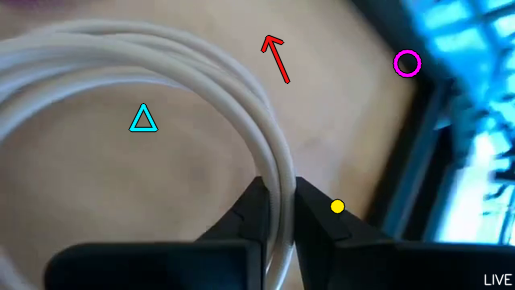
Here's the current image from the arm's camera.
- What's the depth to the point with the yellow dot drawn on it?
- Somewhere near 7.7 centimetres.
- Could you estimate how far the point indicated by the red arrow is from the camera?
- The camera is 16.6 centimetres from the point indicated by the red arrow.
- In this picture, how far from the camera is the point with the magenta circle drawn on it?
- Looks like 22.5 centimetres.
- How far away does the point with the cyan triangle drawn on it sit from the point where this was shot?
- Around 13.3 centimetres.
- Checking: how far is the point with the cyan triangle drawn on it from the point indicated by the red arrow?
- I get 9.1 centimetres.
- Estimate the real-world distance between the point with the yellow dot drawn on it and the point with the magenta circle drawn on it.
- roughly 20.3 centimetres
